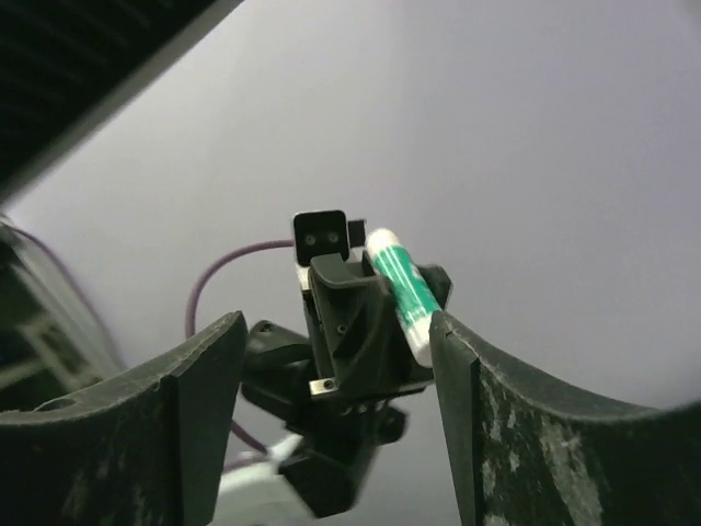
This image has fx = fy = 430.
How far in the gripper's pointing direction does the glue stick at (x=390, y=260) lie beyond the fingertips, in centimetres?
4.9

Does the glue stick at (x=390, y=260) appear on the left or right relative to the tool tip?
right

